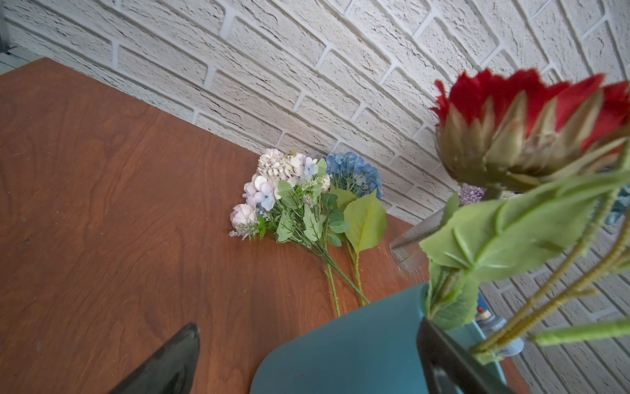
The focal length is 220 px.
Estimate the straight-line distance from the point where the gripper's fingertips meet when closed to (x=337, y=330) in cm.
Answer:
9.3

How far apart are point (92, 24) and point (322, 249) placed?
0.51 metres

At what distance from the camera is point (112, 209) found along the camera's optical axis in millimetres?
274

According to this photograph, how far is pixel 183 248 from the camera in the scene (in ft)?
0.96

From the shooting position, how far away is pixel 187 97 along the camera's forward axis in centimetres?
44.2

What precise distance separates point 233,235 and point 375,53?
414mm

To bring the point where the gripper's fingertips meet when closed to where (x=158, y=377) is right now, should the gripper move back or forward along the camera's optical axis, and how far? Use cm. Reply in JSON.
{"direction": "back", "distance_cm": 2.7}

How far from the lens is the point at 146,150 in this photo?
1.163 feet

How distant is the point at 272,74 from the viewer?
436 millimetres

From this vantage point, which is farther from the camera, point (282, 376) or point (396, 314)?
point (282, 376)

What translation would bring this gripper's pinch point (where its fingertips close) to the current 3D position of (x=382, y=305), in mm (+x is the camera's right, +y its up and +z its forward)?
(50, -16, 58)

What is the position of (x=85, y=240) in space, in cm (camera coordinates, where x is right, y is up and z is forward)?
(-24.5, -3.7, 24.1)

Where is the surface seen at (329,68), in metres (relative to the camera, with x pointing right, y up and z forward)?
(0.040, 0.254, 0.442)

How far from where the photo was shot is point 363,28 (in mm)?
404

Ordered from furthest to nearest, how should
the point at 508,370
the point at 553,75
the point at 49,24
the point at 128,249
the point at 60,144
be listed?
the point at 508,370 > the point at 553,75 > the point at 49,24 > the point at 60,144 > the point at 128,249

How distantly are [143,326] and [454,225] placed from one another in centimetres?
28.7

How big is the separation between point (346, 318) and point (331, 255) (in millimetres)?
265

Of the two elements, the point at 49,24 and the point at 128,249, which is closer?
the point at 128,249

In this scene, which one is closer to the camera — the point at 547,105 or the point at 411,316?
the point at 547,105

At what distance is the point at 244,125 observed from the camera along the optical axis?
0.49 metres

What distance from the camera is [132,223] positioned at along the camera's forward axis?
0.910ft

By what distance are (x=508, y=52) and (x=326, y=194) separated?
46.3cm

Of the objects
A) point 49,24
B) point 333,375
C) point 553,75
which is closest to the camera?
point 333,375

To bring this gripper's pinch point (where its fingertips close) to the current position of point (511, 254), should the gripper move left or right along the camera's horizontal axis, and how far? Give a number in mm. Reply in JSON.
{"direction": "right", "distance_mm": 93}

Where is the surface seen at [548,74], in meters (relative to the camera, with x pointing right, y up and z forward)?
(0.533, 0.271, 0.494)

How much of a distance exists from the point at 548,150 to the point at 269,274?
1.046 feet

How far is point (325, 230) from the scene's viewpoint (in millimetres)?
423
